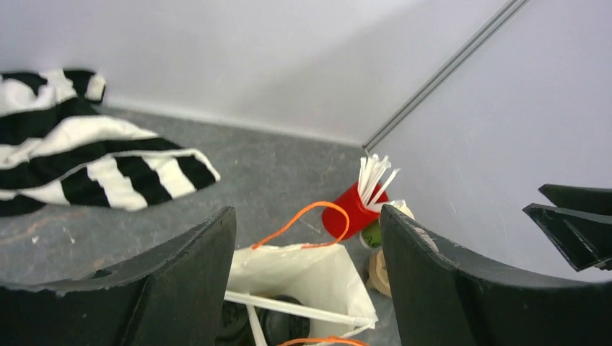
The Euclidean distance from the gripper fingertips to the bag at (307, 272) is 0.382 meters.
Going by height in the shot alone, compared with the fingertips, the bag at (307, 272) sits lower.
